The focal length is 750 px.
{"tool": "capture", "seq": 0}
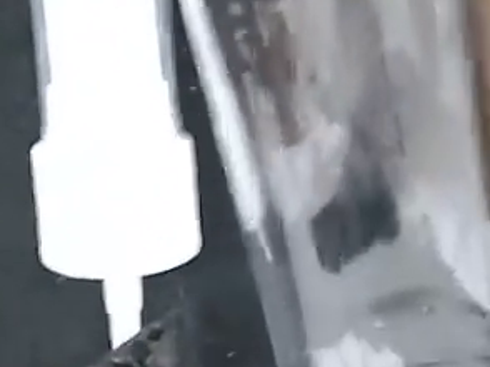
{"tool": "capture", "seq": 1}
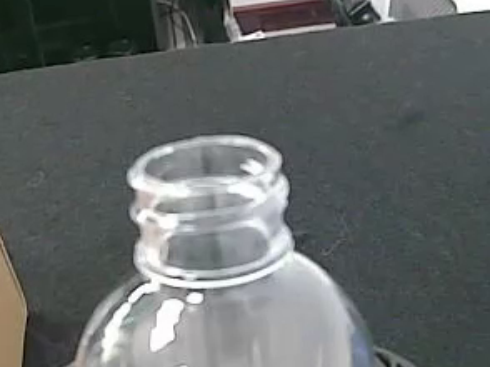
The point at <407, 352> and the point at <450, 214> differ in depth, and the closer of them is the point at <407, 352>.
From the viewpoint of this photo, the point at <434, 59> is 426 mm away.
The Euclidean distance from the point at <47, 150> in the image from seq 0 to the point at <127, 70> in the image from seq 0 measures 17 mm.
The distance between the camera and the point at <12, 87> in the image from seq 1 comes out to 440 mm.
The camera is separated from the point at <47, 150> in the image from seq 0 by 113 mm.
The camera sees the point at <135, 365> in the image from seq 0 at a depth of 110 mm.
